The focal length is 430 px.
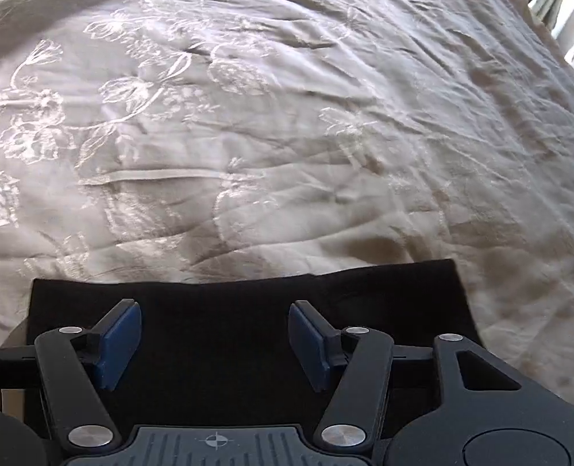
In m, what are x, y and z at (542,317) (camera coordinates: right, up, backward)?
(0.235, -0.077, -0.333)

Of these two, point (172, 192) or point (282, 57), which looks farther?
point (282, 57)

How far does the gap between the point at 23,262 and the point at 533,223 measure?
45.2 centimetres

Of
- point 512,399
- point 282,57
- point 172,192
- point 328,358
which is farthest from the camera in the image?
point 282,57

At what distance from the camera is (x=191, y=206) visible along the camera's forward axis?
30.6 cm

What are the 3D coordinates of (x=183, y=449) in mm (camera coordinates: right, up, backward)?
(-15, -34, -59)

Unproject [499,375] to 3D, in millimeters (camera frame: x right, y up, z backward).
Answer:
(47, -31, -81)

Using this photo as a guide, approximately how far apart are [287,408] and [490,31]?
2.341ft

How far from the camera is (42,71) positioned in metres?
0.354

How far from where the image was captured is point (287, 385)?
249 mm

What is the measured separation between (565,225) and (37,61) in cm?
59.3

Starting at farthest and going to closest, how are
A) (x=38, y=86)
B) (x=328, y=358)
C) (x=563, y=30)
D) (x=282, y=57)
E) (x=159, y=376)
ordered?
(x=563, y=30)
(x=282, y=57)
(x=38, y=86)
(x=159, y=376)
(x=328, y=358)

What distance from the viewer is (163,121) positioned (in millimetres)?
345

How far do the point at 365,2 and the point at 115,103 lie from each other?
0.417 meters

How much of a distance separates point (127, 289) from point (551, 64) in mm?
819

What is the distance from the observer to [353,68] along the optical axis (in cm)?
44.8

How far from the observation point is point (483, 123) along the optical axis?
47.0cm

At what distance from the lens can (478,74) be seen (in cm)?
55.1

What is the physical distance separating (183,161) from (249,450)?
29.0 cm

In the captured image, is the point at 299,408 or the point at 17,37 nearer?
the point at 299,408

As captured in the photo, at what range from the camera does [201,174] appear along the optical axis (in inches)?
12.70

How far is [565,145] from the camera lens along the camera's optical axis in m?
0.508

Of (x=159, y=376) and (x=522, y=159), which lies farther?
(x=522, y=159)
